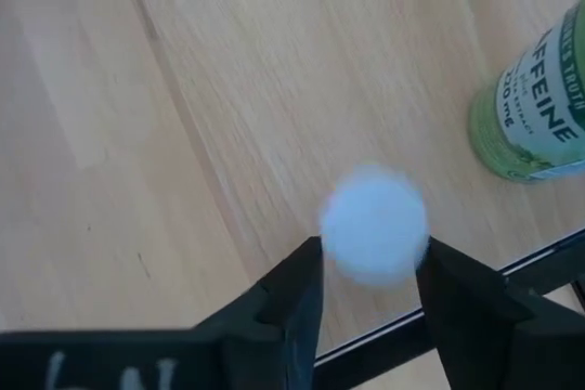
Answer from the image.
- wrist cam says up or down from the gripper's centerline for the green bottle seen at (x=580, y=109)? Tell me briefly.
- Up, in its own frame.
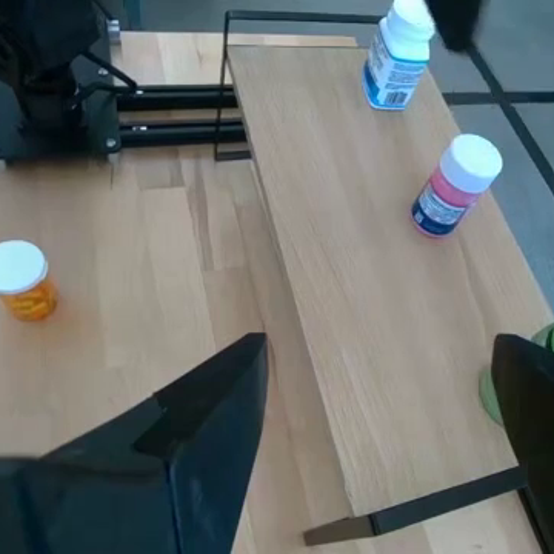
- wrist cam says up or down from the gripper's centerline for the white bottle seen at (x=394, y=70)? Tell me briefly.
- Up, in its own frame.
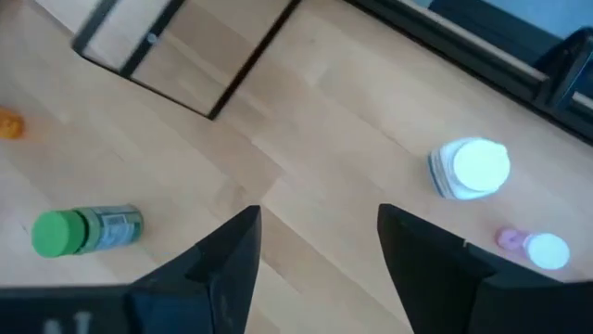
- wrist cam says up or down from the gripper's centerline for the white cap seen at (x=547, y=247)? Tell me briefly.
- Down, in its own frame.
